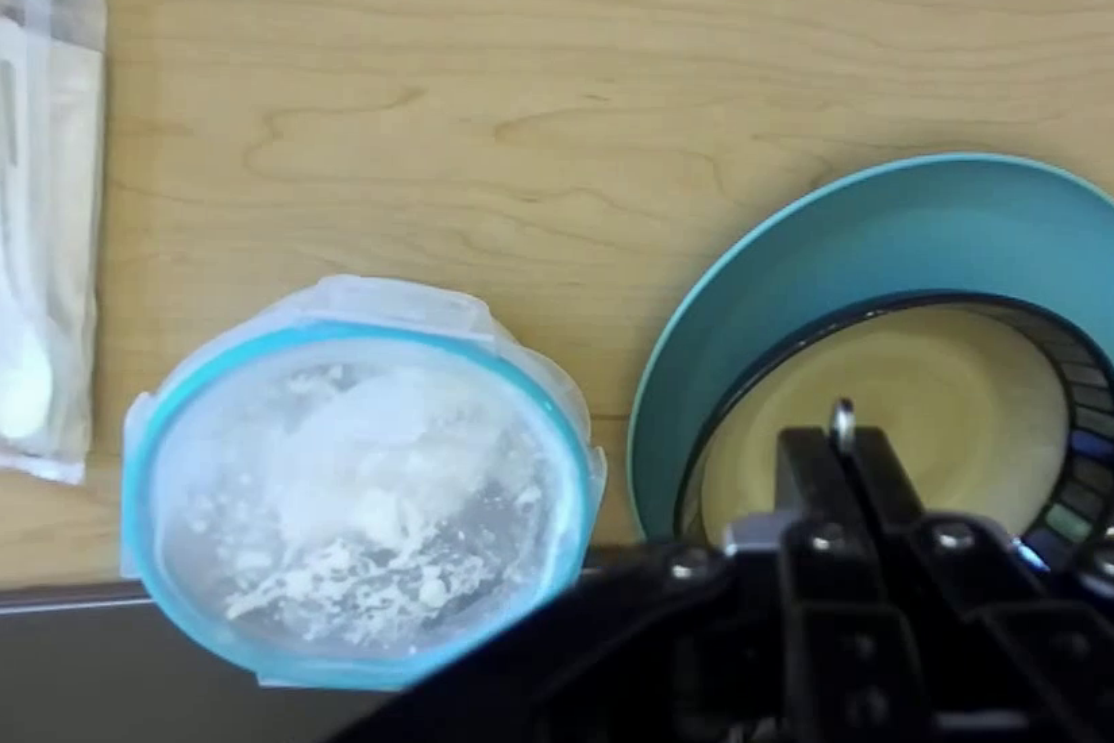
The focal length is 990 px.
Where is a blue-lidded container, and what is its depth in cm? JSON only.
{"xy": [366, 461], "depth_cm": 35.4}
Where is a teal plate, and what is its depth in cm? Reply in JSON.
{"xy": [955, 222], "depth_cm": 43.1}
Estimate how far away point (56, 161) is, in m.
0.35
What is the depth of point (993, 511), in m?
0.48
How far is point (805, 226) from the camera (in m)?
0.41
